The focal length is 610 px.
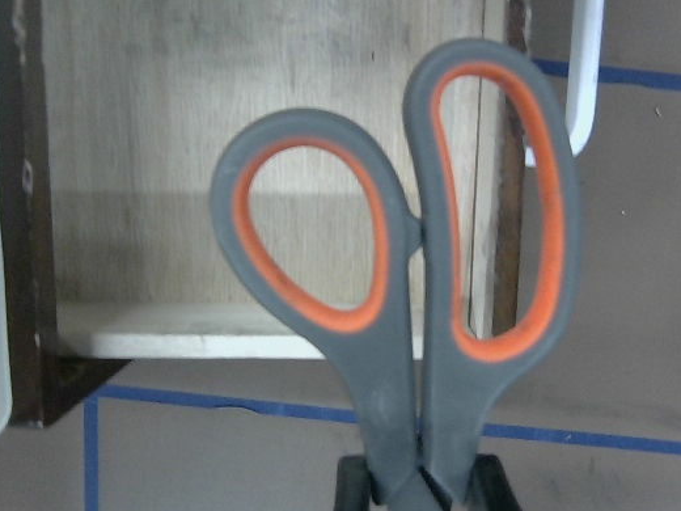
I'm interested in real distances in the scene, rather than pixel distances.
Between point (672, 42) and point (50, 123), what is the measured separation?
352 mm

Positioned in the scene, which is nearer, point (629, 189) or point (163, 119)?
point (163, 119)

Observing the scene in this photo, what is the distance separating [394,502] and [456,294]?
52 mm

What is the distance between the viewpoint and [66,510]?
0.457 m

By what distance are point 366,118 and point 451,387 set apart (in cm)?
16.3

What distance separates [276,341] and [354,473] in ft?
0.324

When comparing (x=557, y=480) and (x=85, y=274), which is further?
(x=557, y=480)

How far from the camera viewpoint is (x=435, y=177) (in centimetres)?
13.1

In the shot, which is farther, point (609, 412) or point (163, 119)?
point (609, 412)

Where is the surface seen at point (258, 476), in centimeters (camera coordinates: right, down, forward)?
(-5.9, 16.0, 44.1)

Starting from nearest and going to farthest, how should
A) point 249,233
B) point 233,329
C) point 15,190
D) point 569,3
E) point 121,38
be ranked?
point 249,233
point 15,190
point 233,329
point 121,38
point 569,3

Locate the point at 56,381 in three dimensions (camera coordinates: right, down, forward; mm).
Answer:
(-101, 45, 222)

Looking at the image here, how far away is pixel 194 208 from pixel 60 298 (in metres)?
0.075

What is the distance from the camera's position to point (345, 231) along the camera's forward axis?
0.280 metres

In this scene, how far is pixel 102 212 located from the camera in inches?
10.98

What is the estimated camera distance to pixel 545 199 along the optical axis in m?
0.136

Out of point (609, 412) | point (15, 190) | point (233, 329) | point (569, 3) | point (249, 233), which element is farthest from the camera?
point (609, 412)

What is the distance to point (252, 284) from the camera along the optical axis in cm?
13.5

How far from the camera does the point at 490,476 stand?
5.57 inches

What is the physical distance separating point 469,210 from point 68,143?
0.577 feet

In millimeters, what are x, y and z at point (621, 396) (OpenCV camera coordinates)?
(195, 98, 409)

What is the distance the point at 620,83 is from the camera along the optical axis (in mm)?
375

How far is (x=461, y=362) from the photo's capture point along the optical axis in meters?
0.135
